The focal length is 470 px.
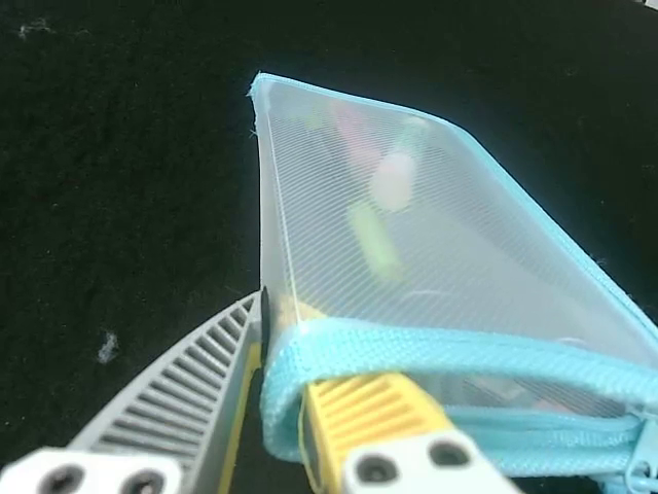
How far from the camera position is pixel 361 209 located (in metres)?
0.213

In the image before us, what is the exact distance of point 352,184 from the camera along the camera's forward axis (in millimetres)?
224

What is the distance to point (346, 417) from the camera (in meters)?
0.088

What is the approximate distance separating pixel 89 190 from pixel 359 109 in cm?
15.9

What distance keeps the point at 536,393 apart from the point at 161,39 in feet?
0.875

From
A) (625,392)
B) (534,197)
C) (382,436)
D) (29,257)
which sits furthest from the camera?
(534,197)

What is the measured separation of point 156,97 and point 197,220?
0.079 metres

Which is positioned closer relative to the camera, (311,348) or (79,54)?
(311,348)

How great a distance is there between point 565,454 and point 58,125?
265 mm

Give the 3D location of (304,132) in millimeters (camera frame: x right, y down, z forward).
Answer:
(-7, -57, 246)

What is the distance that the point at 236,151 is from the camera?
264 mm

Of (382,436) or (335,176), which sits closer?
(382,436)

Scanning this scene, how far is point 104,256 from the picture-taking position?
226 mm

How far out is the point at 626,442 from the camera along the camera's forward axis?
14.2cm

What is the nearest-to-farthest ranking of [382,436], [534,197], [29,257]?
[382,436] → [29,257] → [534,197]

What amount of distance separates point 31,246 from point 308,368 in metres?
0.181

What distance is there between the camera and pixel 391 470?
2.79 inches

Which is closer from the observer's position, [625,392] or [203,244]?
[625,392]

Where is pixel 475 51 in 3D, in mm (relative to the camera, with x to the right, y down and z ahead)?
(117, -140, 348)

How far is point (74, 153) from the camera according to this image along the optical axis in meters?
0.241

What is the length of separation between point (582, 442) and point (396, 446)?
0.099 metres

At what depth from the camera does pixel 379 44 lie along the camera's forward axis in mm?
324

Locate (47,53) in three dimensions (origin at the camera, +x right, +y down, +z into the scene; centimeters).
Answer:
(-14.9, -10.4, 25.9)
